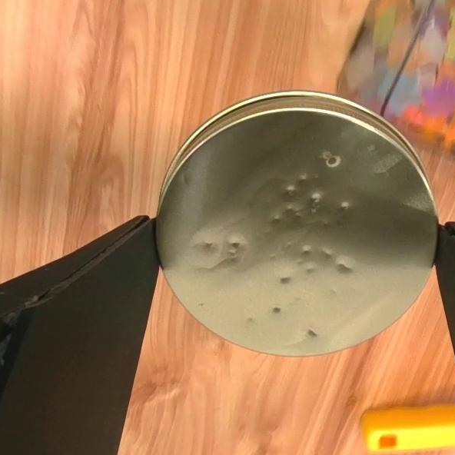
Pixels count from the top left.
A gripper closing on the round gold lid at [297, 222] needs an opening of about 7.9 cm.
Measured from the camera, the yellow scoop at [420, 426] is 34.8 cm away.
